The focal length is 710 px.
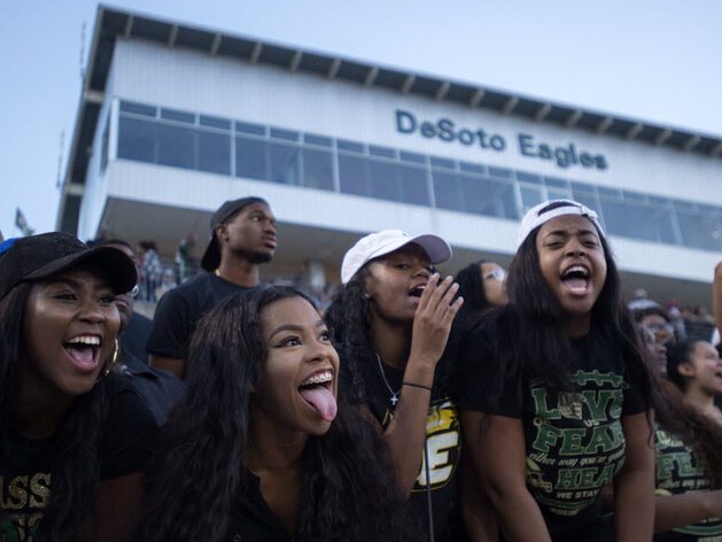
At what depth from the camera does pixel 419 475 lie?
292 centimetres

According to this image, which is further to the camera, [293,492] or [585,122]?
[585,122]

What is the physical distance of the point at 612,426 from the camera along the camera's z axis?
9.71 feet

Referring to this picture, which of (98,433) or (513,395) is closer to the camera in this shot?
(98,433)

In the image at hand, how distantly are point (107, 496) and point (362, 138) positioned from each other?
21511 mm

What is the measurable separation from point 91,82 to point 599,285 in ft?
73.1

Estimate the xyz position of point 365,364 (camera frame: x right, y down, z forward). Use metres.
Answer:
(0.02, 0.41, 3.10)

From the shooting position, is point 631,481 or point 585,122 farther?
point 585,122

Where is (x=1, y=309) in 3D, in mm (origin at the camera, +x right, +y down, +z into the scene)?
(-1195, 129, 2432)

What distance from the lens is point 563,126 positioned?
88.5 ft

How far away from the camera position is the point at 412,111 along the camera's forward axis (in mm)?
24630

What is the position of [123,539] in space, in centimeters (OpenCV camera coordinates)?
(-77, 88, 235)

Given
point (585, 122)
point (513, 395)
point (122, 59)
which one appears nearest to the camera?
point (513, 395)

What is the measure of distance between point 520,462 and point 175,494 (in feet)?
4.46

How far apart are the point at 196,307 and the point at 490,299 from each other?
179cm

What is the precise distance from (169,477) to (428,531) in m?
1.06

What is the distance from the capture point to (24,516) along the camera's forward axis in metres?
2.33

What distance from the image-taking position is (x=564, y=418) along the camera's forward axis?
114 inches

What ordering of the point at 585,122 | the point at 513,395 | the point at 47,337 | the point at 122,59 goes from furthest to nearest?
the point at 585,122 → the point at 122,59 → the point at 513,395 → the point at 47,337

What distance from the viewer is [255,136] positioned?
21.5m

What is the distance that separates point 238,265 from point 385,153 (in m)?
19.2

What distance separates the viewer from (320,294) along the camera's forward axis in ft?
64.9

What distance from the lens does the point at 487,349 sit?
305cm
